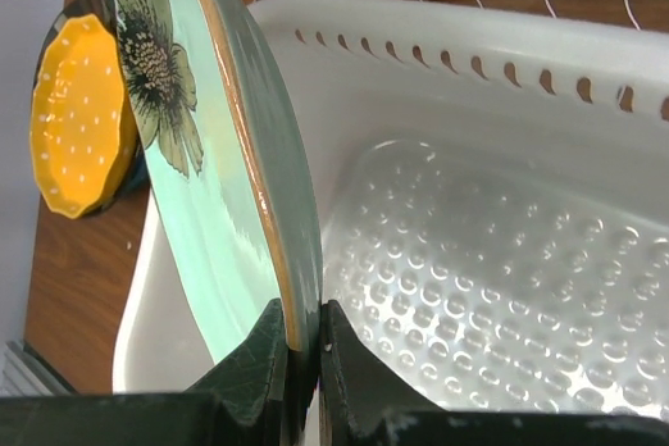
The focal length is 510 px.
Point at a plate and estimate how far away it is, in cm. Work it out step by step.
Position in the image: (82, 122)
Endpoints: (83, 1), (83, 214)
Size in pixels = 214 − 1 = 213 px
Physical size ≈ 21.2 cm
Distance from the camera = focal length × physical size ÷ size in pixels = 510 × 21.2 ÷ 213 = 50.8 cm
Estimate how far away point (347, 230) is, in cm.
37.6
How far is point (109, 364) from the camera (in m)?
0.590
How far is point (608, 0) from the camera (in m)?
0.259
